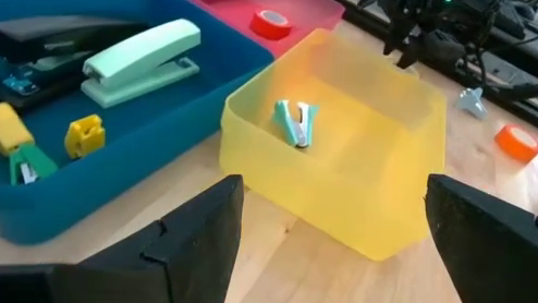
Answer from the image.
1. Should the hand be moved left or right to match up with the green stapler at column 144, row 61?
To center on the green stapler at column 144, row 61, the arm must translate left.
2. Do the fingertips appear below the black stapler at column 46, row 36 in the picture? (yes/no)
Yes.
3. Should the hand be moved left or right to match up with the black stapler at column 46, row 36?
To center on the black stapler at column 46, row 36, the arm must translate left.
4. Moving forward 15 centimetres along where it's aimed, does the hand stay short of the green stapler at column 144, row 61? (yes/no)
Yes
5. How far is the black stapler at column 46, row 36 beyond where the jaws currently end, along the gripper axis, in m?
Looking down the gripper's axis, the fingertips are behind the black stapler at column 46, row 36 by 0.179 metres.
